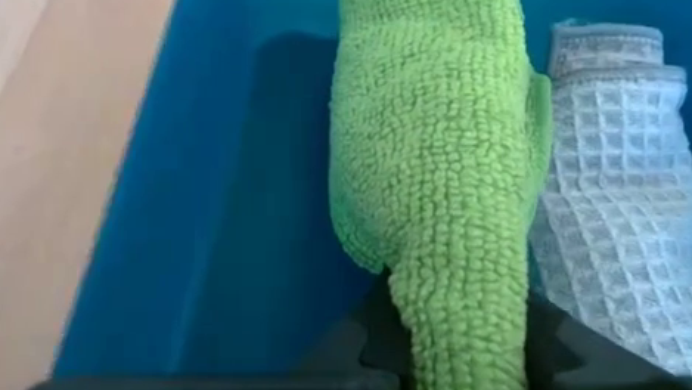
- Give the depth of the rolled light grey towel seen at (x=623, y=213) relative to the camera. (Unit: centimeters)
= 14.7
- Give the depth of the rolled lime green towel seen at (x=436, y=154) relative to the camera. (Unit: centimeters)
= 8.8
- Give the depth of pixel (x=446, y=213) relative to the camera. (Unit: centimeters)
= 8.2
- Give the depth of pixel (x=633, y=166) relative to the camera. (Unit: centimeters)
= 15.5
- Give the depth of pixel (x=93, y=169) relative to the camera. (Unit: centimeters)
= 16.1
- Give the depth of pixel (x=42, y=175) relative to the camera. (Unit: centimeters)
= 15.7
